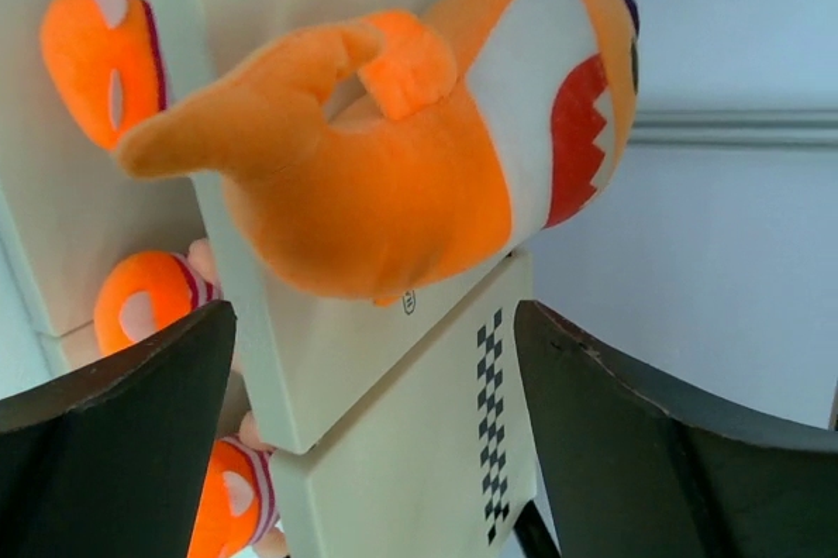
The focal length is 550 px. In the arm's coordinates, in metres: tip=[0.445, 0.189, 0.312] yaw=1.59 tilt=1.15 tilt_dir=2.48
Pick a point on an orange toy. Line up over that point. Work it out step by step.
Orange toy: pixel (489, 128)
Going straight down, the gripper lands at: (309, 297)
Gap right in the picture ≈ 0.055 m
Gap up in the picture ≈ 0.053 m
Picture right, in the arm's axes = (cos(yaw), sin(yaw)) = (cos(1.59), sin(1.59)) = (-0.019, 1.000)
Picture up, in the arm's axes = (-sin(yaw), cos(yaw)) = (-1.000, -0.019)
Move = gap right × picture right + gap up × picture up = 0.055 × (-0.019, 1.000) + 0.053 × (-1.000, -0.019) = (-0.054, 0.054) m
Goal = tip + move = (0.445, 0.189) + (-0.054, 0.054) = (0.391, 0.243) m
Length of the move = √((-0.054)² + 0.054²) = 0.076 m
Lined up before moving (within 0.02 m)? 0.076 ≥ 0.02, so no
